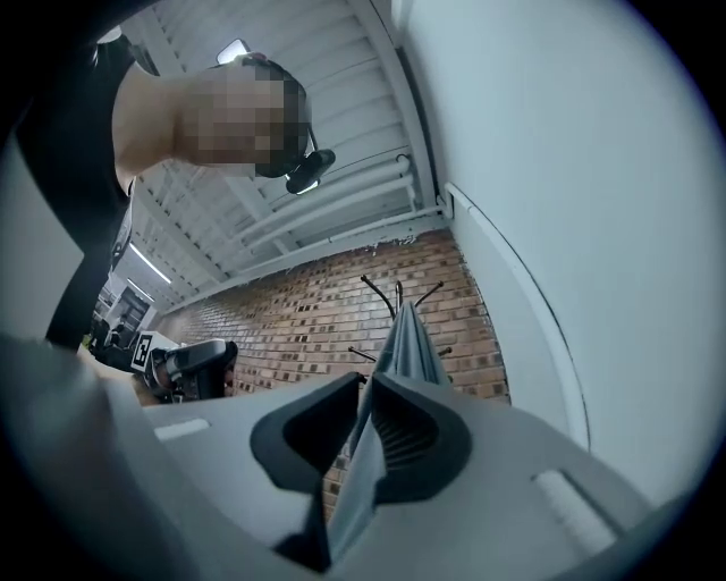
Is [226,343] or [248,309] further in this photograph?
[248,309]

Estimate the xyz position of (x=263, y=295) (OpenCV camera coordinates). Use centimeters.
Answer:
(-105.1, 5.7, 161.7)

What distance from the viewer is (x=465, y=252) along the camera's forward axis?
0.949 metres

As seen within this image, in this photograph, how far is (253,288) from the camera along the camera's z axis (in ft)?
6.010

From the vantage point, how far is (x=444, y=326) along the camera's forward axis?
2.567 ft

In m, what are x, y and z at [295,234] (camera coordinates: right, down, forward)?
(-0.868, -0.699, 1.985)

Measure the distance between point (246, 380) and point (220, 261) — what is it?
2556 millimetres

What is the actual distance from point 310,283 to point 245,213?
4.495 feet

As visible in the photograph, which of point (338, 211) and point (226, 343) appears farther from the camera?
point (338, 211)

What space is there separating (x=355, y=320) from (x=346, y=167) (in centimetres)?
136.5

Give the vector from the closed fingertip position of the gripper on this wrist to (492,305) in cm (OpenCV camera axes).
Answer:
(58.6, 1.8, 55.6)

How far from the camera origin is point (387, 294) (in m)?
1.036

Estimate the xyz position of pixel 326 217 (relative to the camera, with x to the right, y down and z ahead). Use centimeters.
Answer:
(-43.1, -81.1, 178.2)

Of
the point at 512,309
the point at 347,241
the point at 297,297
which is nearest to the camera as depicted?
the point at 512,309

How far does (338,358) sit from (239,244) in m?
1.903

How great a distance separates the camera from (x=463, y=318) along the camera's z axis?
767 mm

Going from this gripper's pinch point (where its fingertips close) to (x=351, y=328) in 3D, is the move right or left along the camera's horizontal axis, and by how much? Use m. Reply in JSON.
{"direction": "left", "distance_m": 0.073}

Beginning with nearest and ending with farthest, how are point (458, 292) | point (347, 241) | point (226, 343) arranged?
1. point (226, 343)
2. point (458, 292)
3. point (347, 241)

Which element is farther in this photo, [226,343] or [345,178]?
[345,178]

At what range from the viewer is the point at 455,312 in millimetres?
801

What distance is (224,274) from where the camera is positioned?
2.762 m

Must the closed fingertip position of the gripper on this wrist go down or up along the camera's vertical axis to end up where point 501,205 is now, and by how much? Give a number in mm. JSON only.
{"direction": "up", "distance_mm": 323}

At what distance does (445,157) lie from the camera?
81.8cm

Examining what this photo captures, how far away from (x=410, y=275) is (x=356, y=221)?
3.395 feet

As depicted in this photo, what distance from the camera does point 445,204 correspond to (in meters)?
1.151

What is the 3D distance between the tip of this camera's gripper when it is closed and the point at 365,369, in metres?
0.764

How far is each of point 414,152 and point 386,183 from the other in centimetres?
32.2
